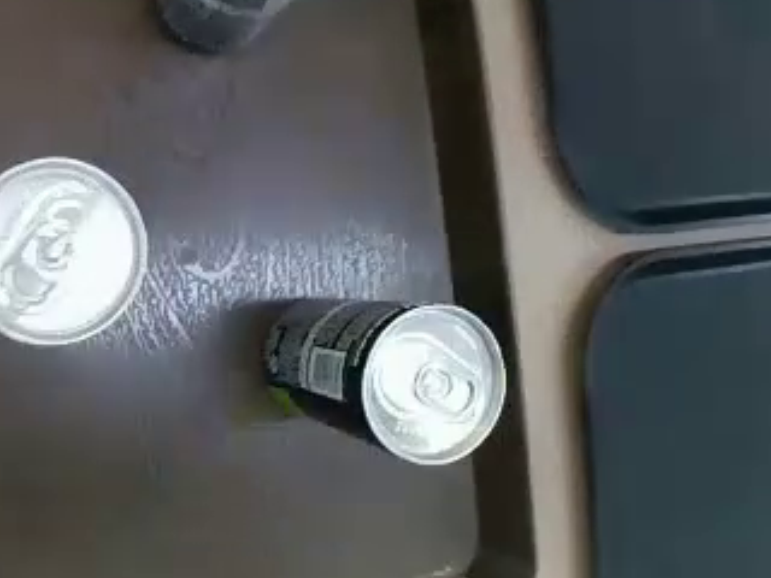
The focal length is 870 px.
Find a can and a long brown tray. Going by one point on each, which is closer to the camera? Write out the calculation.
Can: pixel (405, 376), depth ≈ 27.4 cm
Long brown tray: pixel (102, 506), depth ≈ 35.9 cm
Depths: 27.4 < 35.9
Closer to the camera: can
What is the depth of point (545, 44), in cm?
41.6
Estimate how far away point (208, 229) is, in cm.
36.2
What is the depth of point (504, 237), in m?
0.39
